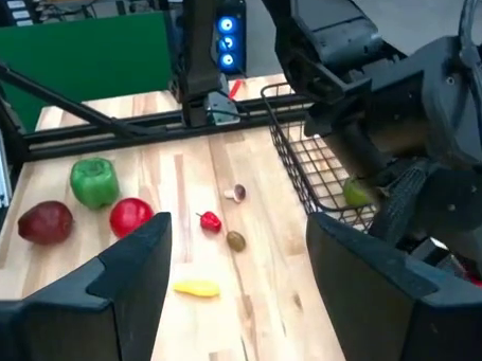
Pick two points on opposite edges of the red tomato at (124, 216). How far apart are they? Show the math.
Physical span ≈ 6.0 cm
Opposite edges: (111, 225), (146, 203)
Span in the image = √((146 − 111)² + (225 − 203)²) = 41 px
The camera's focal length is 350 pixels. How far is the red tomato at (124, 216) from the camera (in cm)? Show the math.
Distance = focal length × physical span / span in the image = 350 × 6.0 / 41 = 51.2 cm
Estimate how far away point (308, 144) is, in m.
0.668
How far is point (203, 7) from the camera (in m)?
0.482
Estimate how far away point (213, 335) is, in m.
0.439
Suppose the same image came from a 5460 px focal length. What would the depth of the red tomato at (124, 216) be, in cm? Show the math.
Distance = focal length × physical span / span in the image = 5460 × 6.0 / 41 = 799.0 cm
